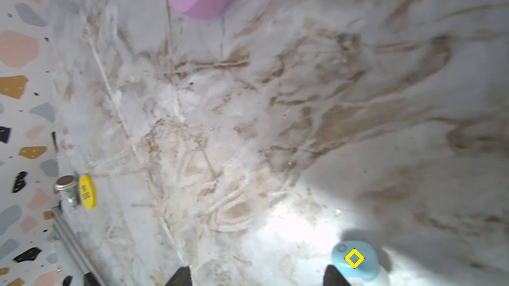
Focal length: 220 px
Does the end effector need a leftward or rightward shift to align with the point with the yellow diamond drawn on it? Right.
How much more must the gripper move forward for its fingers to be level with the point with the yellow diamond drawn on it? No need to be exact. 14 millimeters.
